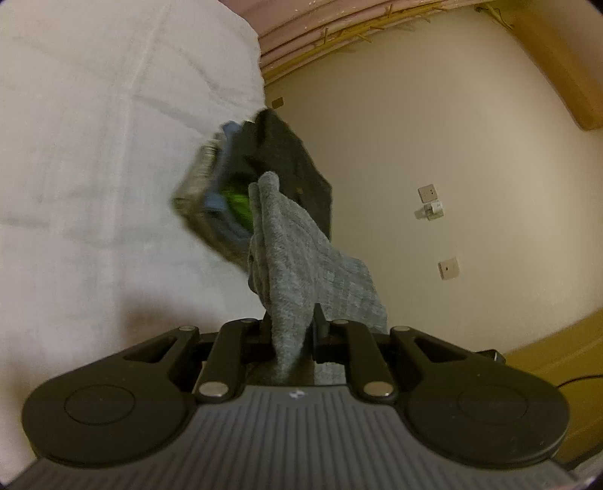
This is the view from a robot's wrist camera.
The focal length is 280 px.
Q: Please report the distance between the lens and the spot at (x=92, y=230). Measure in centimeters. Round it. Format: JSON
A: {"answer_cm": 26}
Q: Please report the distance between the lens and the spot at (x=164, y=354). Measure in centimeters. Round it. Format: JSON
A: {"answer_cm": 8}
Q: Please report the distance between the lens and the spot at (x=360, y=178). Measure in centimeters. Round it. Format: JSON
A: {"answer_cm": 139}
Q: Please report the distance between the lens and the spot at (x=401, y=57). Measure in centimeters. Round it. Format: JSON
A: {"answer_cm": 129}
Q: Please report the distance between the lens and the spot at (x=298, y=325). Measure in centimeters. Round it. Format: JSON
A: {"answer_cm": 11}
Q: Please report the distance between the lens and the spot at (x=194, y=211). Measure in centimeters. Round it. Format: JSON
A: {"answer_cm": 41}
